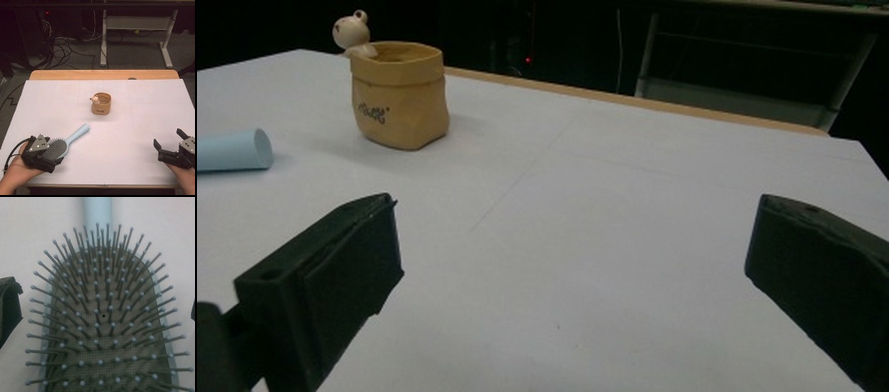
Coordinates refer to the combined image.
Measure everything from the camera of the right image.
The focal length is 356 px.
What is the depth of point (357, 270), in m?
0.070
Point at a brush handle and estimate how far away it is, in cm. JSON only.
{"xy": [235, 151], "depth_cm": 26.0}
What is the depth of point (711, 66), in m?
1.499
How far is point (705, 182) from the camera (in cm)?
28.7
